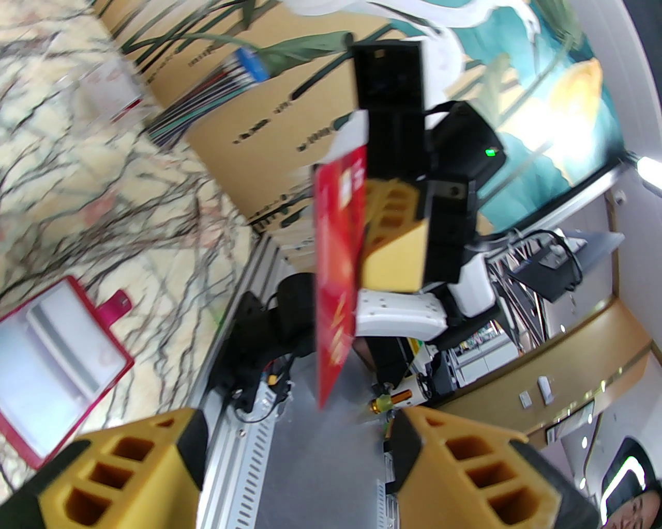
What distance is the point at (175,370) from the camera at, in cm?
33.3
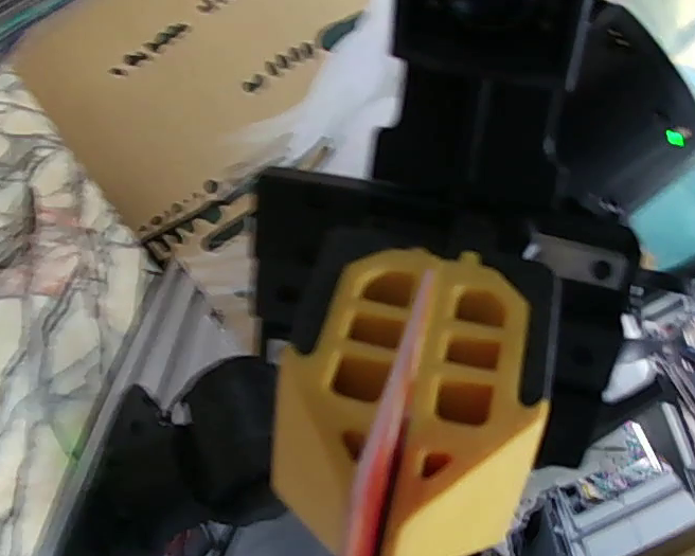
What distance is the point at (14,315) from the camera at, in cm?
42.1
